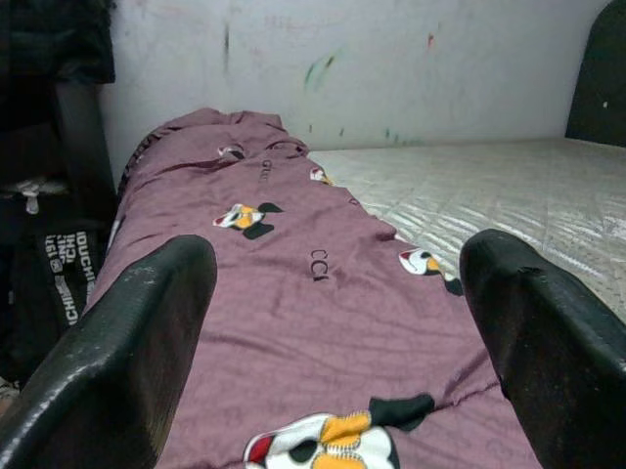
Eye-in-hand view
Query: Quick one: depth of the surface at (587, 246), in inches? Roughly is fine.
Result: 25 in
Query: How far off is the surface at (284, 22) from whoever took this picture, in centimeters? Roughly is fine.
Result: 125 cm
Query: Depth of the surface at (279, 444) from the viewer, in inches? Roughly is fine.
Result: 11 in
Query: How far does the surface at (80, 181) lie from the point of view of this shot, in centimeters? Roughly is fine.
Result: 94 cm
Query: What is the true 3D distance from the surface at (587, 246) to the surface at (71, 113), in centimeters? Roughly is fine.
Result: 108 cm
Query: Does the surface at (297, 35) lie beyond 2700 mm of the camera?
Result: nope
